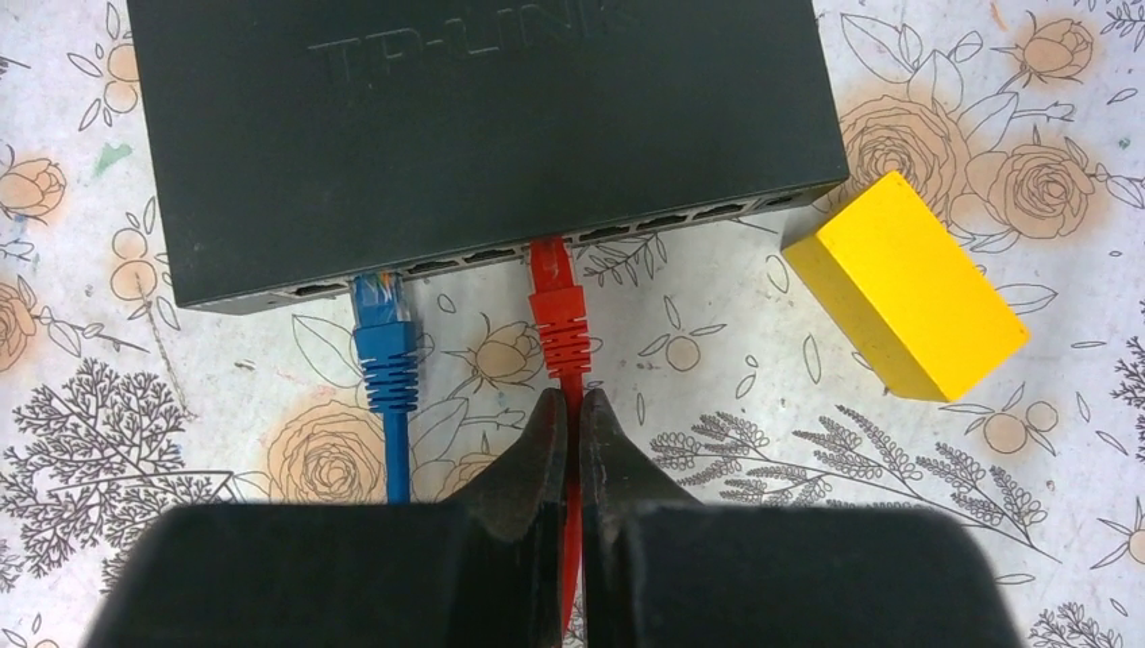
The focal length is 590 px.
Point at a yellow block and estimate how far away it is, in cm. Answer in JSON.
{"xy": [908, 286], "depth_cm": 13.2}
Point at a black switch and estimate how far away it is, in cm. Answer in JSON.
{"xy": [473, 135], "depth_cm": 13.2}
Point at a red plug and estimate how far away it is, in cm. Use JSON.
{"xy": [555, 290], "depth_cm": 13.7}
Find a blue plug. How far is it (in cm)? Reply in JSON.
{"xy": [382, 338], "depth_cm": 13.8}
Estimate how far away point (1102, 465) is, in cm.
15.4
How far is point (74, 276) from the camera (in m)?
0.16
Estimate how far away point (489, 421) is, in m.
0.16
